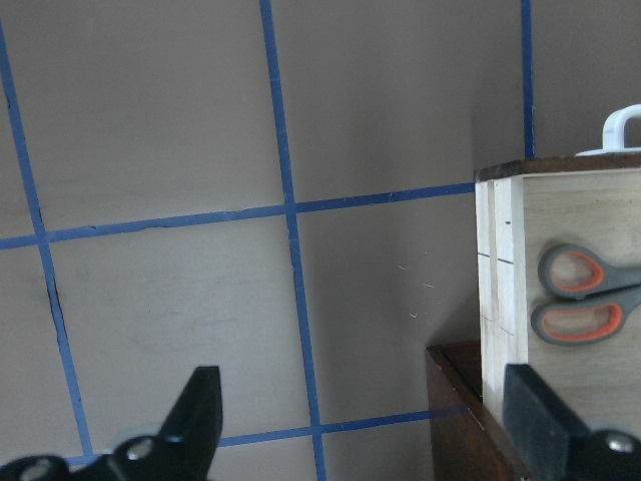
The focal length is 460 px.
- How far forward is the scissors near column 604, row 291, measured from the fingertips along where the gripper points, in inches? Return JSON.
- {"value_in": 7.7}
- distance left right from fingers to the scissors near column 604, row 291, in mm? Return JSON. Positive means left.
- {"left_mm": -203}
